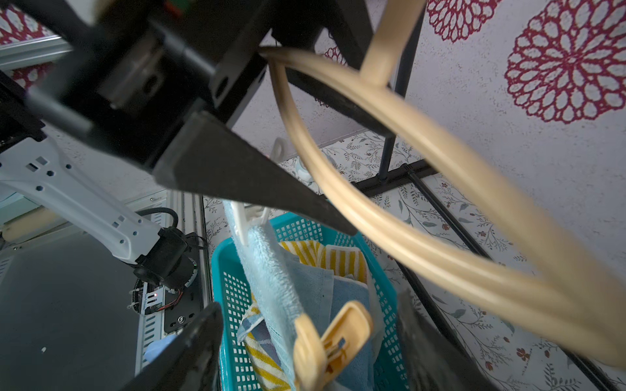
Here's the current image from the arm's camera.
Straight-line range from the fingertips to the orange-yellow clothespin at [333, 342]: 1.3 centimeters.
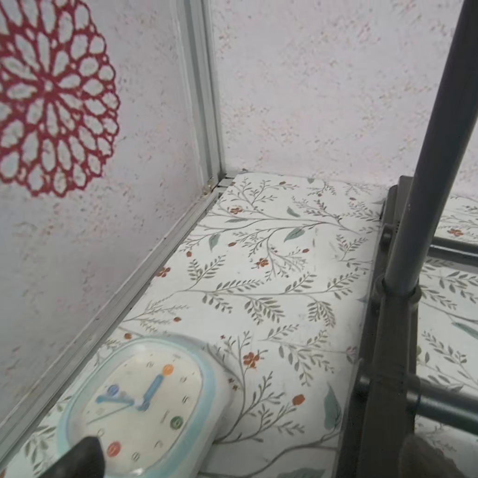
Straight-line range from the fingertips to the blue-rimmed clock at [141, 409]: 13.4 centimeters.
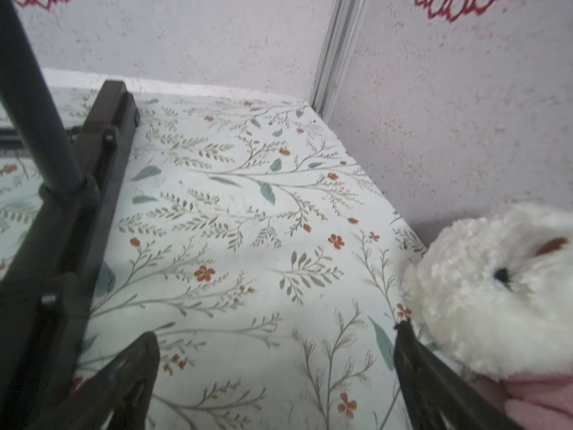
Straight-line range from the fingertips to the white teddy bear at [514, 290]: 15.0 centimeters.
